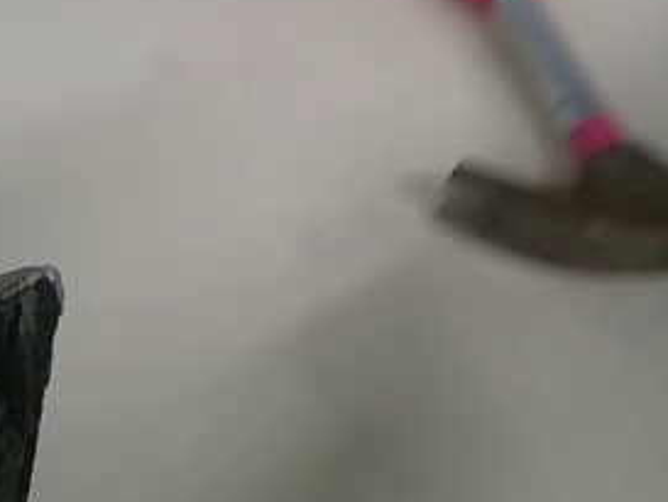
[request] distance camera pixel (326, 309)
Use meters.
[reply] Around 0.166 m.
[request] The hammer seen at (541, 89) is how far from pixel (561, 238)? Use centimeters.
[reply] About 4.1 cm, straight-line.
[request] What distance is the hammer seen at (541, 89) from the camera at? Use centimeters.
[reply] The hammer seen at (541, 89) sits about 20.6 cm away.
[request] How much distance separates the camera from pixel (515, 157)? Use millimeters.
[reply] The depth is 197 mm.
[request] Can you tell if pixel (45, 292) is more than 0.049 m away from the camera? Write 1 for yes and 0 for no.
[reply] 1
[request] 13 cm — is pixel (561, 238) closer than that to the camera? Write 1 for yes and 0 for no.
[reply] 0
